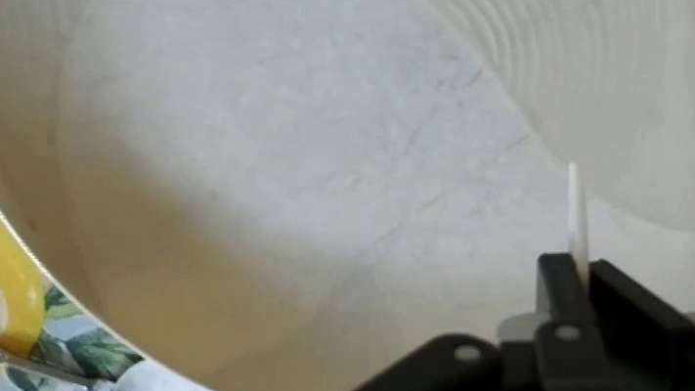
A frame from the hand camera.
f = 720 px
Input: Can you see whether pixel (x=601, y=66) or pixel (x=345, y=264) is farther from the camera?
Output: Pixel (x=345, y=264)
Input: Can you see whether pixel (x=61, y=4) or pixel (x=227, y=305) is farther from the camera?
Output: Pixel (x=227, y=305)
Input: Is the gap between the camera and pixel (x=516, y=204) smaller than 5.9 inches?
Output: Nope
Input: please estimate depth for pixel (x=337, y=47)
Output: ~8 inches
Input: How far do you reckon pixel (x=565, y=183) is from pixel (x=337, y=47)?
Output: ~3 inches
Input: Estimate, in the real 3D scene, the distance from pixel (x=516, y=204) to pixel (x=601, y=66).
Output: ~2 inches
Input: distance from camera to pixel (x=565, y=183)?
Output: ~8 inches
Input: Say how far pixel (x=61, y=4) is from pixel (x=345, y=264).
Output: ~4 inches
